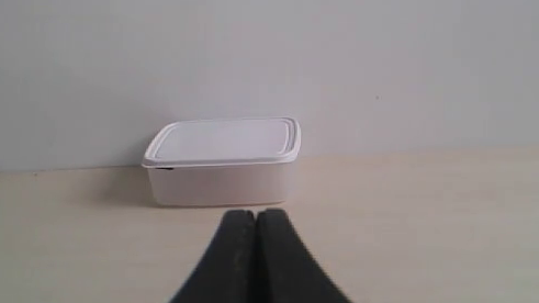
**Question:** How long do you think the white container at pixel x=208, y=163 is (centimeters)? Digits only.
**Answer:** 16.9

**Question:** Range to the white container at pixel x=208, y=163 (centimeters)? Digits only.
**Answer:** 59.2

